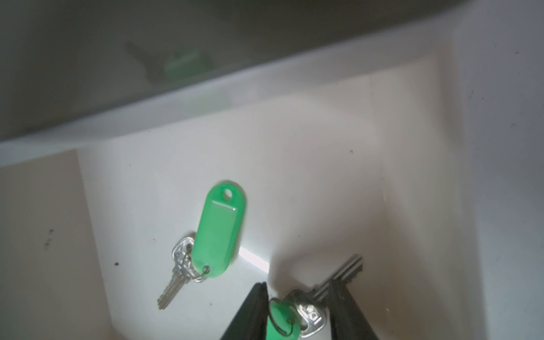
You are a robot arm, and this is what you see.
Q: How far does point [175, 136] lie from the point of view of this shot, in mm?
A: 105 millimetres.
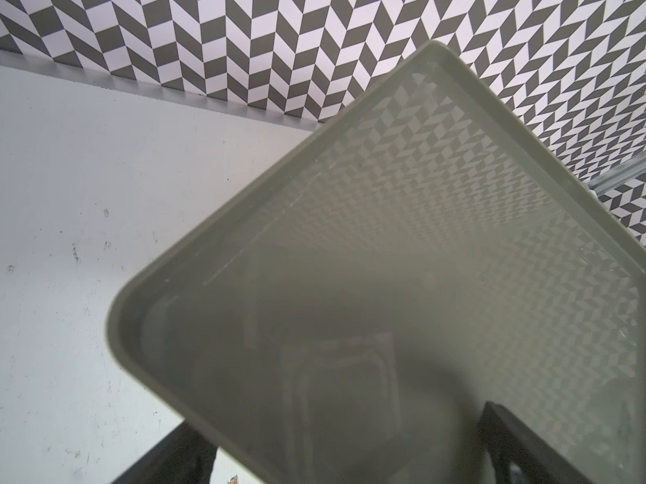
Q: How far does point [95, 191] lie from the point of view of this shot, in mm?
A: 272 millimetres.
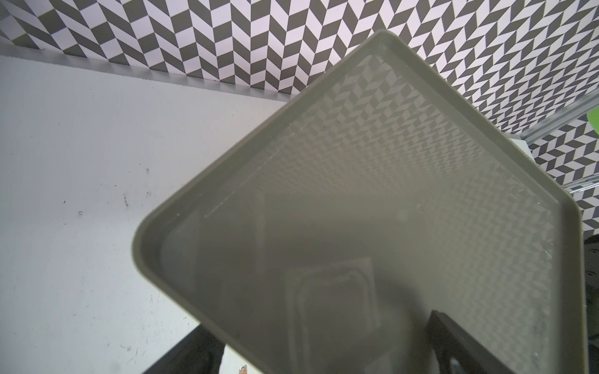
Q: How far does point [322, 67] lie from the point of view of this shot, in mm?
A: 359 millimetres.
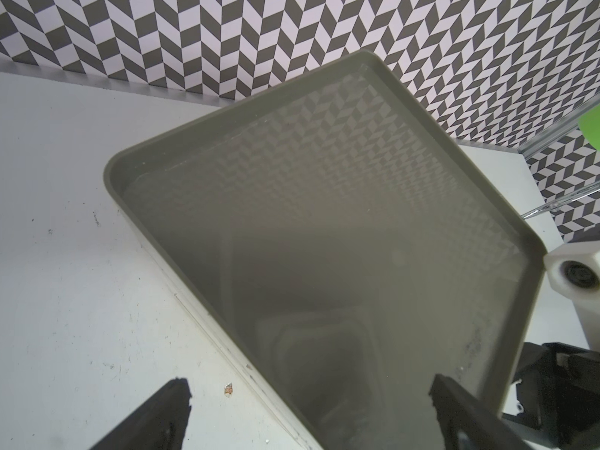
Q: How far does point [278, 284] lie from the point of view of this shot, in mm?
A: 122 millimetres.
